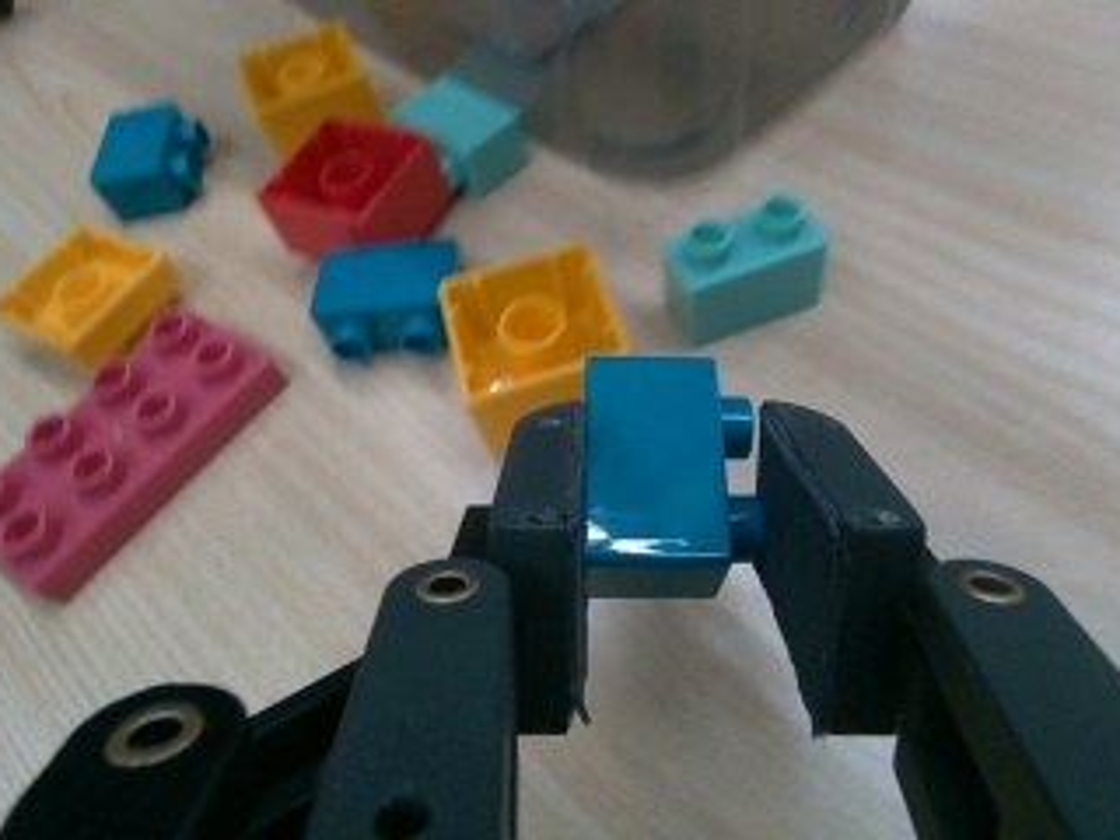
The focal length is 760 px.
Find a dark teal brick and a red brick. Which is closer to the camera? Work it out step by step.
Dark teal brick: at (652, 474), depth ≈ 9.2 cm
Red brick: at (351, 183), depth ≈ 18.6 cm
Comparison: 9.2 < 18.6
Closer to the camera: dark teal brick
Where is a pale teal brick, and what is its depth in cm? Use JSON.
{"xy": [747, 264], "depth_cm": 15.2}
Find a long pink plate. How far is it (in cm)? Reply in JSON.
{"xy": [117, 446], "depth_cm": 15.8}
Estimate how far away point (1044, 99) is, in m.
0.198
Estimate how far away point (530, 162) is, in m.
0.207
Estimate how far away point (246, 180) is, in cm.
21.9
